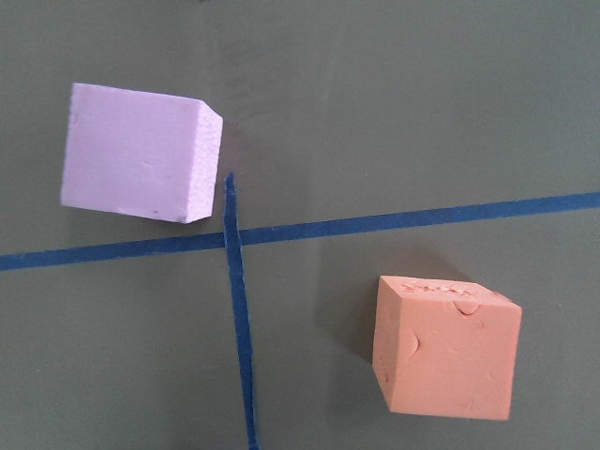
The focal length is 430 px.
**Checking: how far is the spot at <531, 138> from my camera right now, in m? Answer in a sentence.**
The spot at <531, 138> appears at a camera distance of 0.267 m.

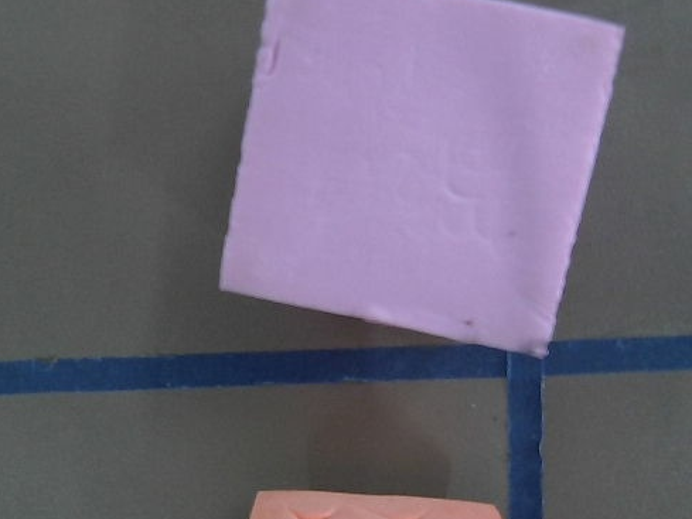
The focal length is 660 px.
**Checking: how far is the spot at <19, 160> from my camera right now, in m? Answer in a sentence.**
The spot at <19, 160> appears at a camera distance of 0.176 m.

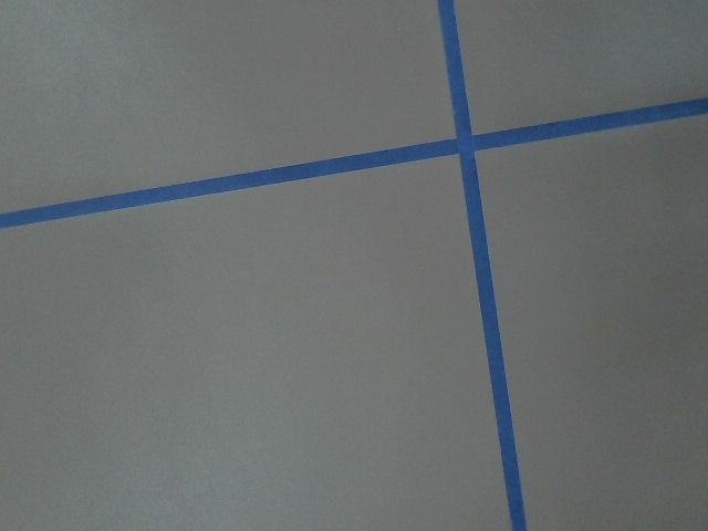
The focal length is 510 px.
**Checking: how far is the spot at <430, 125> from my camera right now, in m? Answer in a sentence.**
The spot at <430, 125> appears at a camera distance of 0.329 m.

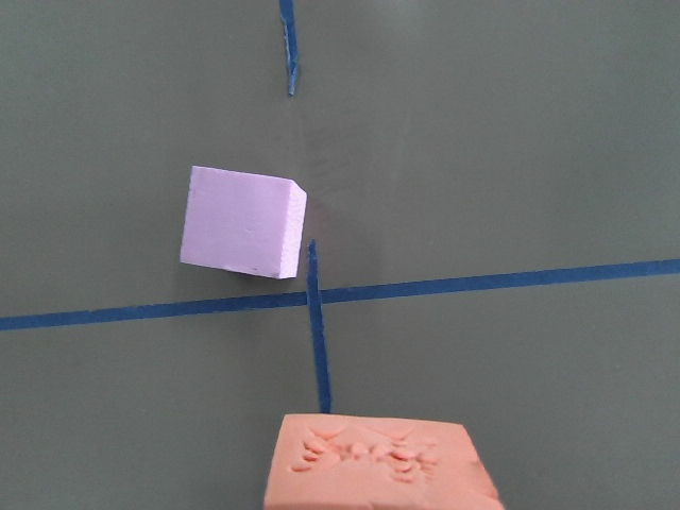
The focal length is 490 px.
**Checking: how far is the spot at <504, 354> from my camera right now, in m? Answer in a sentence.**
The spot at <504, 354> appears at a camera distance of 0.340 m.

